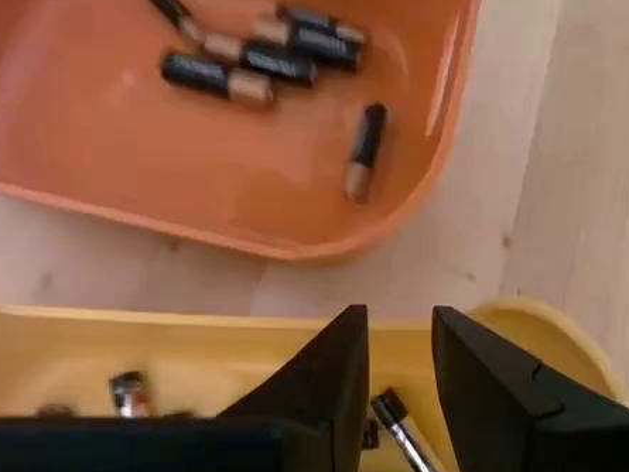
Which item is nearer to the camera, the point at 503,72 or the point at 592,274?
the point at 592,274

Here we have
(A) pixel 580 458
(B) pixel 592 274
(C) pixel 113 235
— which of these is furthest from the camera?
(C) pixel 113 235

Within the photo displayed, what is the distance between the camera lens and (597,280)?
0.17 m

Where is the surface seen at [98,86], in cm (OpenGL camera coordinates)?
(-9.5, 6.6, -21.7)

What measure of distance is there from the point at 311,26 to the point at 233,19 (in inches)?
1.83

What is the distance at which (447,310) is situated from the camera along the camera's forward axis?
10.0 cm

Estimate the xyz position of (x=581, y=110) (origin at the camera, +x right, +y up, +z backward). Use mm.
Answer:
(122, 57, -197)

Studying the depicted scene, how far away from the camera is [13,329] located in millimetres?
168

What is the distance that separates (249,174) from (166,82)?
0.06 metres

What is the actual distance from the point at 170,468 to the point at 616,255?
197 mm

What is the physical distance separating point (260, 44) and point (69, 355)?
0.475 feet

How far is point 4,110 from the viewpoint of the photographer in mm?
217

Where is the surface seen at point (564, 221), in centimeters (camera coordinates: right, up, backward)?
(10.6, 0.6, -18.3)

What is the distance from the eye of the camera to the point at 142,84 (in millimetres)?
215

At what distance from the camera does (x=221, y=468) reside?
0.04 metres

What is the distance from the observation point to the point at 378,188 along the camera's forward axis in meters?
0.19

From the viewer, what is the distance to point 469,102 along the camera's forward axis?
0.20 m

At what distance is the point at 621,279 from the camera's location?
17.4cm

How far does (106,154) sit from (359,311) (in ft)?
0.50

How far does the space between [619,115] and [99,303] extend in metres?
0.24

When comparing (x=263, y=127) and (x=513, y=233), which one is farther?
(x=263, y=127)

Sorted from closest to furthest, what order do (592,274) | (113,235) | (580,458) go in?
(580,458) < (592,274) < (113,235)
